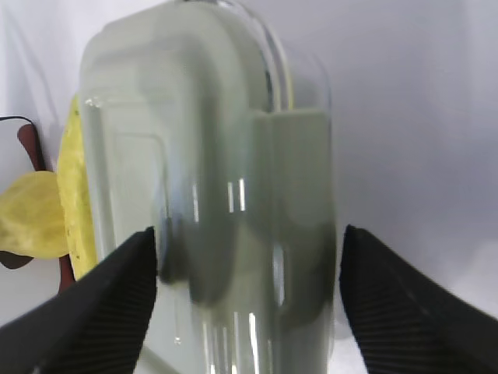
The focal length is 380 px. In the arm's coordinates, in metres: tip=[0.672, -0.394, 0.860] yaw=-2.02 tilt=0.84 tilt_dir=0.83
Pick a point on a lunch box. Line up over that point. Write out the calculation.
Lunch box: pixel (211, 188)
Spot straight below the gripper: (247, 253)
Error right in the picture ≈ 0.003 m
Error up in the picture ≈ 0.025 m
Picture right, in the arm's axes = (cos(yaw), sin(yaw)) = (cos(-2.02), sin(-2.02)) = (-0.434, -0.901)
Picture up, in the arm's axes = (-sin(yaw), cos(yaw)) = (0.901, -0.434)
Move = error right * picture right + error up * picture up = 0.003 * (-0.434, -0.901) + 0.025 * (0.901, -0.434) = (0.021, -0.014) m
Target = tip + move = (0.672, -0.394) + (0.021, -0.014) = (0.693, -0.408) m
Distance to move = sqrt(0.021^2 + (-0.014)^2) = 0.025 m
Already lined up (within 0.02 m)? 0.025 >= 0.02, so no
